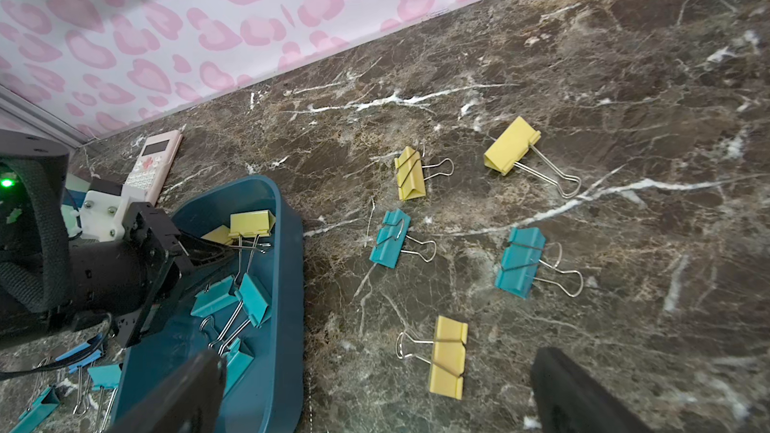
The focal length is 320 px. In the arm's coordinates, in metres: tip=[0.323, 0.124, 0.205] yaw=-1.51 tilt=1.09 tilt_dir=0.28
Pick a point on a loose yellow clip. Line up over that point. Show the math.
Loose yellow clip: pixel (449, 357)
Where the gripper would land: (470, 399)
Error right in the picture ≈ -0.009 m
Error up in the picture ≈ 0.026 m
Picture right, in the arm's axes = (cos(yaw), sin(yaw)) = (cos(-1.51), sin(-1.51)) = (0.061, -0.998)
Picture up, in the arm's axes = (-sin(yaw), cos(yaw)) = (0.998, 0.061)
Move = error right × picture right + error up × picture up = -0.009 × (0.061, -0.998) + 0.026 × (0.998, 0.061) = (0.025, 0.011) m
Target = tip + move = (0.323, 0.124) + (0.025, 0.011) = (0.348, 0.135) m
Length of the move = √(0.025² + 0.011²) = 0.027 m
Already lined up (within 0.02 m)? 0.027 ≥ 0.02, so no
